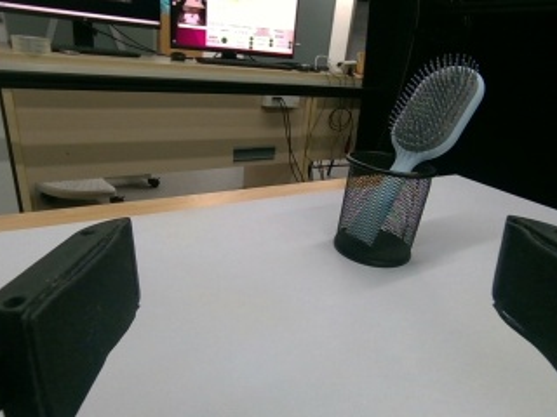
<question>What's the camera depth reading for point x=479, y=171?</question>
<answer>1192 millimeters</answer>
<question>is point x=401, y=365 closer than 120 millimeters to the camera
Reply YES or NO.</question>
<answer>NO</answer>
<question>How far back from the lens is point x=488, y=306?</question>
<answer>333 millimeters</answer>
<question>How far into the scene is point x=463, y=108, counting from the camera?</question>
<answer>383 millimeters</answer>
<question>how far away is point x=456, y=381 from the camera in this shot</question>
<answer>248 millimeters</answer>
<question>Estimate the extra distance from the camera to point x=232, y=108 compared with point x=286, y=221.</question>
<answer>1073 millimeters</answer>
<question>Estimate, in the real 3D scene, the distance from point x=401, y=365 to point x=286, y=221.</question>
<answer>239 millimeters</answer>
